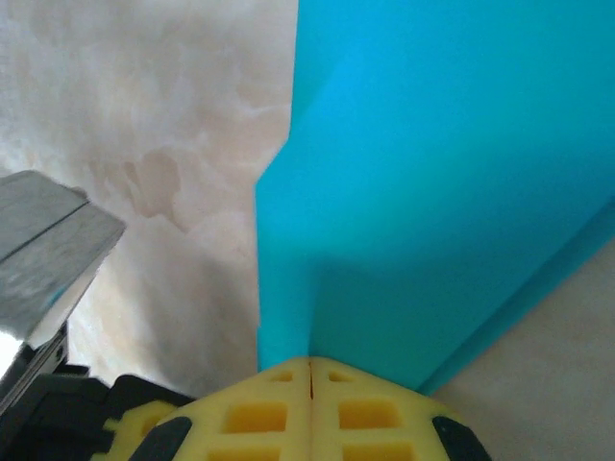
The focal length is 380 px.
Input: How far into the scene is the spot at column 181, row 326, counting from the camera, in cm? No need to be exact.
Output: 15 centimetres
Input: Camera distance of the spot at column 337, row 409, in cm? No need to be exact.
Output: 7 centimetres
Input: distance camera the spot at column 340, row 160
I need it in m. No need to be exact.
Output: 0.08 metres
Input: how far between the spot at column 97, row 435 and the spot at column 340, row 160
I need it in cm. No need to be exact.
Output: 10 centimetres
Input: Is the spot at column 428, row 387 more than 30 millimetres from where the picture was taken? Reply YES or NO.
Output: YES
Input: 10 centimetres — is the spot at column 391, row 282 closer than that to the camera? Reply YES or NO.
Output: YES
